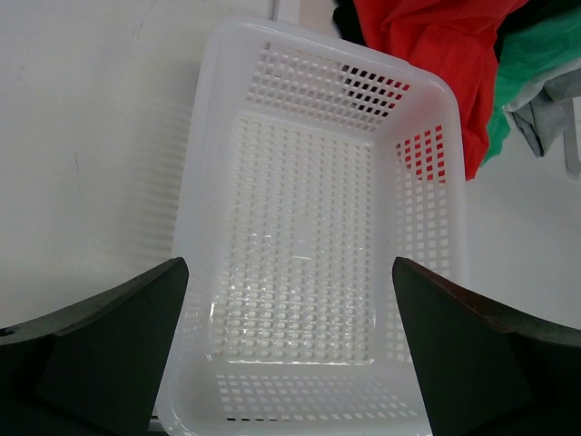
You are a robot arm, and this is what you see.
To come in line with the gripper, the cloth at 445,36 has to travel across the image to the left.
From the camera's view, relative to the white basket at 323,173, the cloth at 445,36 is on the right.
